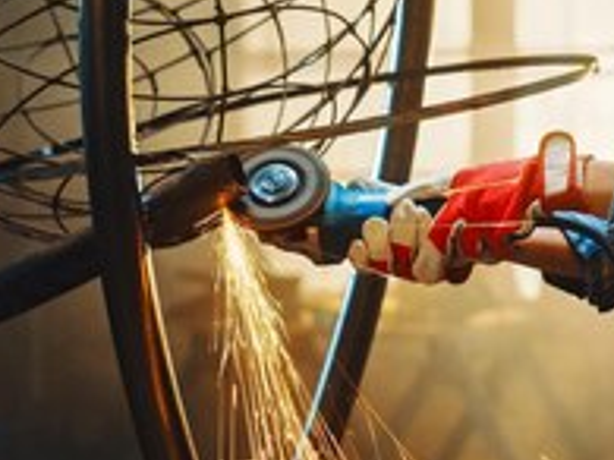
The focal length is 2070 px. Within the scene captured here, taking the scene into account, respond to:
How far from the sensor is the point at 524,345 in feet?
27.5

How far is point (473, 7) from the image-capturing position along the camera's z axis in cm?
940

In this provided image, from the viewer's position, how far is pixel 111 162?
159 centimetres

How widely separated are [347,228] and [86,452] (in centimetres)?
747

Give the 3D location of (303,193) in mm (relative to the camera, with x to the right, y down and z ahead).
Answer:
(-3, -32, 1815)

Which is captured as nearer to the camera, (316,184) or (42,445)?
(316,184)

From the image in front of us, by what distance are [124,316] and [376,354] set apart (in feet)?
23.9

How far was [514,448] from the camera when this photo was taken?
833 centimetres

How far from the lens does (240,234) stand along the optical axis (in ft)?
6.29

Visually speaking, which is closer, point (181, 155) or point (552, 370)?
point (181, 155)

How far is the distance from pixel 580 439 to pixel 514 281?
35.3 inches

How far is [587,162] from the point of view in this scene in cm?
197

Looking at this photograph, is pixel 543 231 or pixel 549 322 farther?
pixel 549 322

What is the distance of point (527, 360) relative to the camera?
8.34m

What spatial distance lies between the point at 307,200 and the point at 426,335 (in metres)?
6.85

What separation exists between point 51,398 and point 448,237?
25.7ft

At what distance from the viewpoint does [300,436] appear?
207 cm

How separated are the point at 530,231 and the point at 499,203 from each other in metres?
0.04

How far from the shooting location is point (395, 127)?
2.24m

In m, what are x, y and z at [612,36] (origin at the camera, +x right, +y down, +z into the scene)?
(1.36, -0.86, 9.14)

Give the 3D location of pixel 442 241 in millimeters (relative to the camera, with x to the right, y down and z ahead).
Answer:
(122, 10, 1870)
